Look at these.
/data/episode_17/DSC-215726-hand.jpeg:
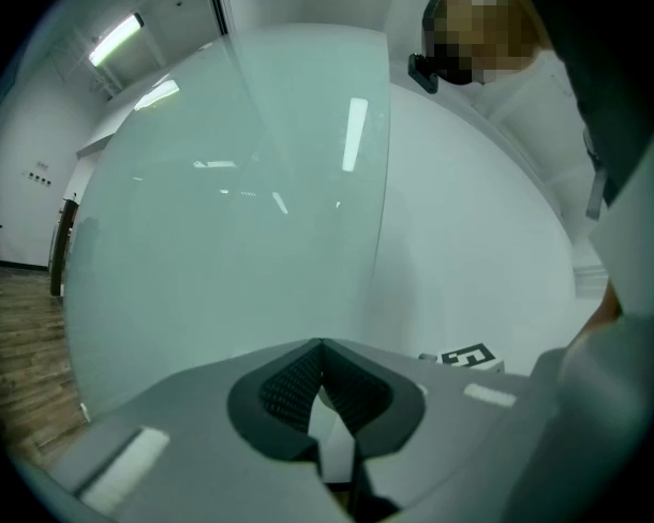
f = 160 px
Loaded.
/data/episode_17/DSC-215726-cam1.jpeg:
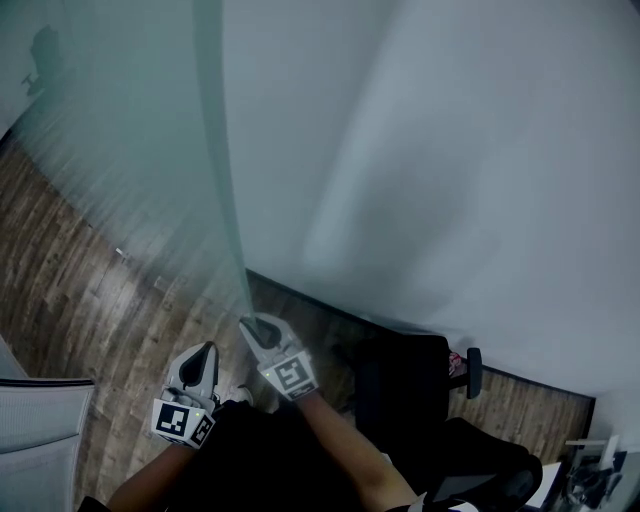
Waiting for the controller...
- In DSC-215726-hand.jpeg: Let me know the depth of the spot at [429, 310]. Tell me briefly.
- 37.8 cm, roughly.
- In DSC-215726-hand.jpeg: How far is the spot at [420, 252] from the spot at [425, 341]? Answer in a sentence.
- It's about 23.7 cm.
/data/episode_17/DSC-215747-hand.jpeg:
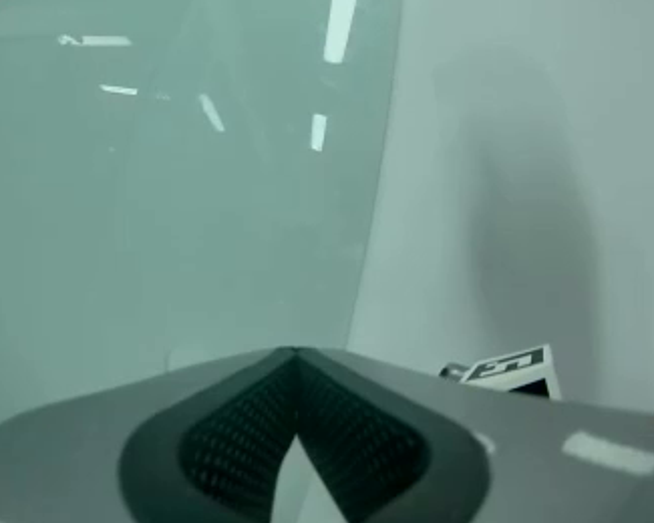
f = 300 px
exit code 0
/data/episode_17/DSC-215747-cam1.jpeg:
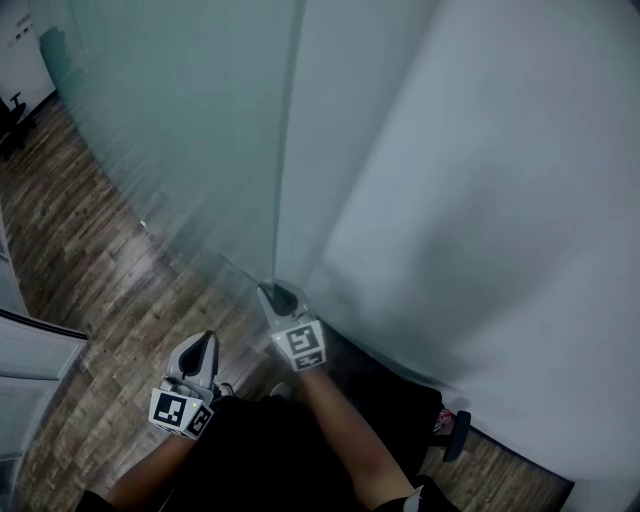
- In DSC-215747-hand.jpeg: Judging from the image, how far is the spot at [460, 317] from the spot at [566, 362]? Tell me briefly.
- ~16.0 cm
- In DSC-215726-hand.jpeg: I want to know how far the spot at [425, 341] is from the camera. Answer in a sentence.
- It's 36.7 cm away.
